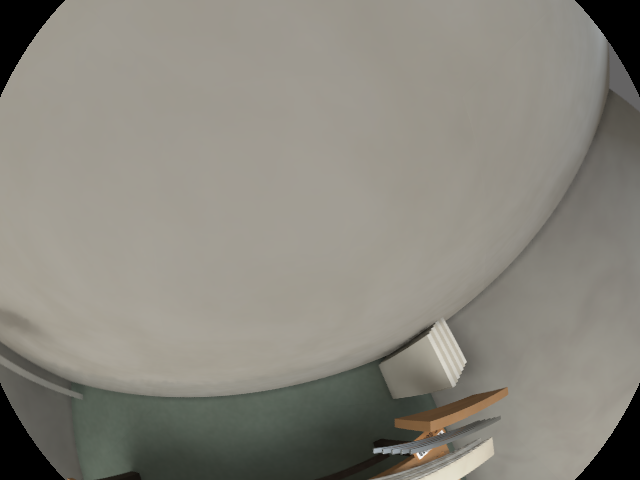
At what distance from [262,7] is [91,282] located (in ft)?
0.972

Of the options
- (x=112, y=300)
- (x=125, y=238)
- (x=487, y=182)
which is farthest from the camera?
(x=487, y=182)

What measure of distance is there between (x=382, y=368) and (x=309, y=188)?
6.199 ft

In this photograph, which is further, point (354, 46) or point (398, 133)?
point (398, 133)

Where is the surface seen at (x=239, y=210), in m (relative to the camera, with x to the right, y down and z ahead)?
(-0.061, -0.022, 0.151)

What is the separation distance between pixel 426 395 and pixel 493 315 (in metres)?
1.048

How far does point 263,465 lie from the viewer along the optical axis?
828mm

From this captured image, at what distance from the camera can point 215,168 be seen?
12.0 cm

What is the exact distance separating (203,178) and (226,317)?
0.699ft

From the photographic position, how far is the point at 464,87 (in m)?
0.117

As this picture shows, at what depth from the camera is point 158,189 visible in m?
0.113

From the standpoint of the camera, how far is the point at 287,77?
9.4cm

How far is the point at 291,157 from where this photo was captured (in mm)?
134

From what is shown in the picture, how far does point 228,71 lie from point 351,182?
0.396 feet

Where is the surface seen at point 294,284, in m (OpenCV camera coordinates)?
(-0.031, 0.054, 0.249)

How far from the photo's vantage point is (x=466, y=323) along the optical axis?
1.217 meters

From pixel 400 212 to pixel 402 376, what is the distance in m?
1.560

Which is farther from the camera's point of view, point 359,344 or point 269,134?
point 359,344

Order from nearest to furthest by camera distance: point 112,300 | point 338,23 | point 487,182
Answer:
point 338,23
point 112,300
point 487,182

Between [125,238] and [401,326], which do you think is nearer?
[125,238]

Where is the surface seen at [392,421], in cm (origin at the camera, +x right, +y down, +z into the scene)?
(60.6, 151.6, 122.9)

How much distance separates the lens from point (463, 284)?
625 mm

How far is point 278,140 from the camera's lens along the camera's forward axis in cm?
12.2
